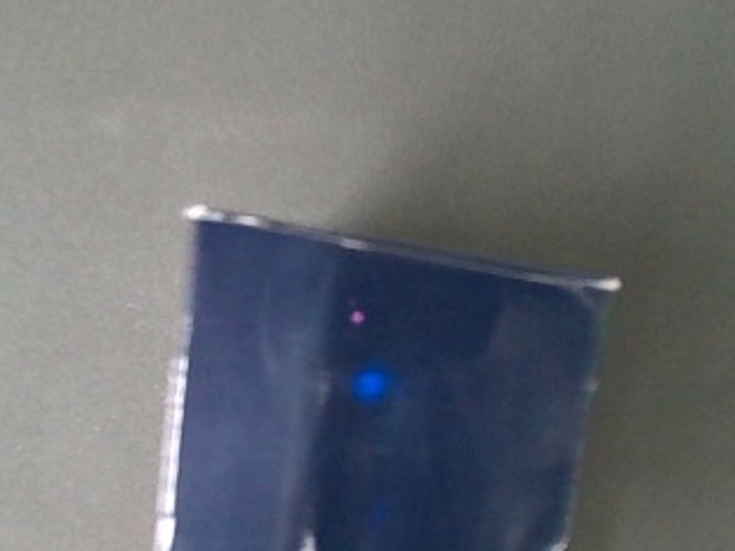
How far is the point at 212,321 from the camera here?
10.7 cm

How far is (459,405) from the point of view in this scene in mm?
107

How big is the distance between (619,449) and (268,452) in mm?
127

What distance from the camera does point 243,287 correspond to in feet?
0.350

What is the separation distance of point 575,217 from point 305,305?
0.117m

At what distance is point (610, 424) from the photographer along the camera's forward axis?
0.209m

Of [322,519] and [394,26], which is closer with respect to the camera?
[322,519]

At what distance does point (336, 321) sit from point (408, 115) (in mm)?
112

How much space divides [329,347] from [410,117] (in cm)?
11.3

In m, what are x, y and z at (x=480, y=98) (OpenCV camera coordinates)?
(0.026, -0.040, 0.208)

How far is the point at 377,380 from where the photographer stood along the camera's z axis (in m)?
0.106

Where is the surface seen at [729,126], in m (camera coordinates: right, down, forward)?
(0.082, -0.034, 0.206)

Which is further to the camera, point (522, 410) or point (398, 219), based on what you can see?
point (398, 219)

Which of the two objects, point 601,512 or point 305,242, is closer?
point 305,242

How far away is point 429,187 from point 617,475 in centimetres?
8.1

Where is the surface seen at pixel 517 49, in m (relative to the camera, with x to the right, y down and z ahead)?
(0.034, -0.051, 0.208)

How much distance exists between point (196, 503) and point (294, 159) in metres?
0.116

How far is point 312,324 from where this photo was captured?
105 millimetres

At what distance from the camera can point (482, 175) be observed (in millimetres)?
208

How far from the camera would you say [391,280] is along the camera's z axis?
106 mm

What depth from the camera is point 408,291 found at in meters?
0.106
